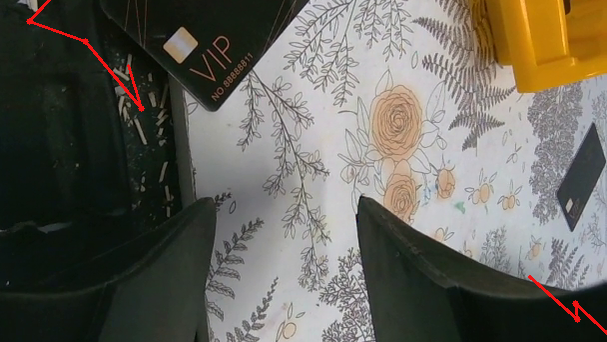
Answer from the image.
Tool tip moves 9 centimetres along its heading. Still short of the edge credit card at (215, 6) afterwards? No.
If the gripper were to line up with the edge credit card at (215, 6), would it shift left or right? Left.
